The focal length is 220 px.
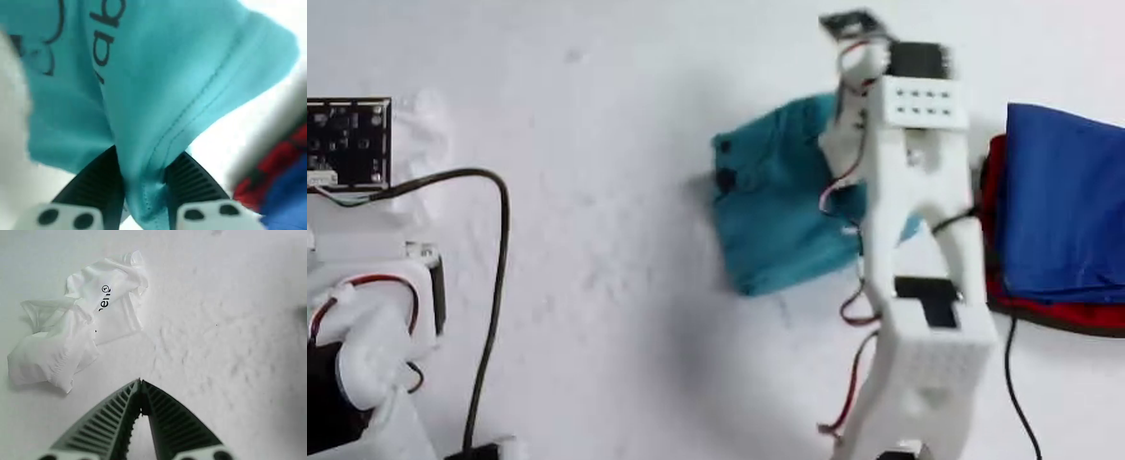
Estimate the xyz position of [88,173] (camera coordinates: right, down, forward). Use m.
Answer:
(-0.032, 0.027, 0.098)

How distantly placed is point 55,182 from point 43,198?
0.029 meters

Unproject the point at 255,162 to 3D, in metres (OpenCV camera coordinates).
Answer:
(0.092, 0.045, 0.206)

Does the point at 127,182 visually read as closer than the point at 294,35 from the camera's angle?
Yes

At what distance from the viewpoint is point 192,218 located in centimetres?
7.4

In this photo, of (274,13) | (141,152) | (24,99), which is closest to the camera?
(141,152)

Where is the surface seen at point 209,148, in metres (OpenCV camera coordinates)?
(0.047, 0.031, 0.201)

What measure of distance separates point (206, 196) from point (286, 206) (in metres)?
0.118

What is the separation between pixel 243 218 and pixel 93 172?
0.212 ft

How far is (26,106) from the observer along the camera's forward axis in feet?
0.621

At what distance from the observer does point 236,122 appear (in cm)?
18.9

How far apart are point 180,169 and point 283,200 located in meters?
0.117

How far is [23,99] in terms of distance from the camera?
186 millimetres

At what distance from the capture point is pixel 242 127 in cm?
19.1

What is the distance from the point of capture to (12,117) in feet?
0.638

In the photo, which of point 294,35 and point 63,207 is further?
point 294,35

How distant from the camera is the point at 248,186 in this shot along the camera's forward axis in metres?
0.205

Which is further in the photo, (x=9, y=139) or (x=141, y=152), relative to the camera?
(x=9, y=139)

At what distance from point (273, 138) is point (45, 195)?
234mm

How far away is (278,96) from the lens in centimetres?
17.8

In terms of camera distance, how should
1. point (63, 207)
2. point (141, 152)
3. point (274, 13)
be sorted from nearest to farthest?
point (63, 207) → point (141, 152) → point (274, 13)

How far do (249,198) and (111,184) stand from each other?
0.155 m

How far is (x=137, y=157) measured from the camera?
4.08 inches
